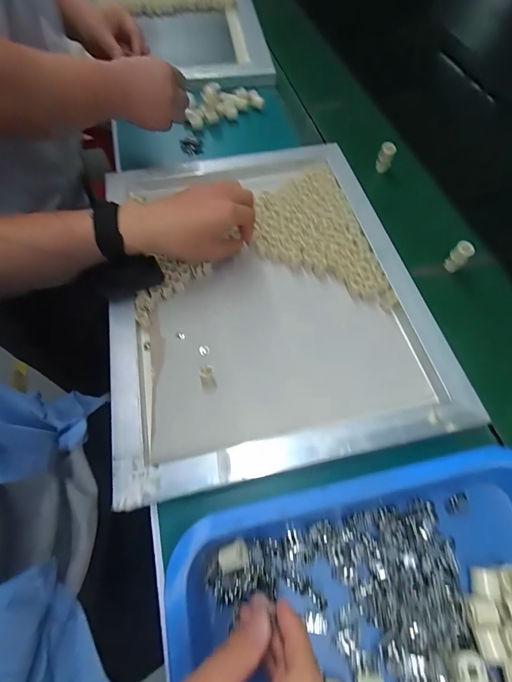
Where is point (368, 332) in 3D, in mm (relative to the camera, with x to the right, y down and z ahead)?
(137, -10, 423)

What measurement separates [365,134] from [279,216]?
24.84 inches

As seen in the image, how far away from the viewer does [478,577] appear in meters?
0.286

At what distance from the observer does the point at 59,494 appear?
1.309 ft

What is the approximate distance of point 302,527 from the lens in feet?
1.014

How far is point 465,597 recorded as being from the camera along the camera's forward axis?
28.5 cm

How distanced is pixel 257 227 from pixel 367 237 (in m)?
0.150

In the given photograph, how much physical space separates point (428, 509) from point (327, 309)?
0.241 meters

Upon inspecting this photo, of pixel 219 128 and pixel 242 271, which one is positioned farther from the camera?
pixel 219 128

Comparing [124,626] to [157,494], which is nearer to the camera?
[157,494]

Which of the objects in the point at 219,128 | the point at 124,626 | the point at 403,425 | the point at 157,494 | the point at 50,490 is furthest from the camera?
the point at 219,128

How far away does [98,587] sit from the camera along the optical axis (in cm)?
47.0

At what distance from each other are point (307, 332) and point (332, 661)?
0.311m

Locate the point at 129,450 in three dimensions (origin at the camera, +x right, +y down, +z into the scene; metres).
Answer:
(-0.119, 0.104, 0.330)

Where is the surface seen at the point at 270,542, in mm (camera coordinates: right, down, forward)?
(12, 176, 304)

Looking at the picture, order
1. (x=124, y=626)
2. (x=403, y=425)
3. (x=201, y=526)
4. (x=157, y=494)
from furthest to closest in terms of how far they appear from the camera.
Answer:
1. (x=124, y=626)
2. (x=403, y=425)
3. (x=157, y=494)
4. (x=201, y=526)

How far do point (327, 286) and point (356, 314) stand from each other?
0.175 ft

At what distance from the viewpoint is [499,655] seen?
0.257 meters

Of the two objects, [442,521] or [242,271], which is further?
[242,271]

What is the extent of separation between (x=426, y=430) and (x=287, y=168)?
43.2 cm

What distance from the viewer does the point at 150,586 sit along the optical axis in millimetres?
480

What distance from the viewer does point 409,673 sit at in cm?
25.8

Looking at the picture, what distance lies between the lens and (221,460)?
12.86 inches
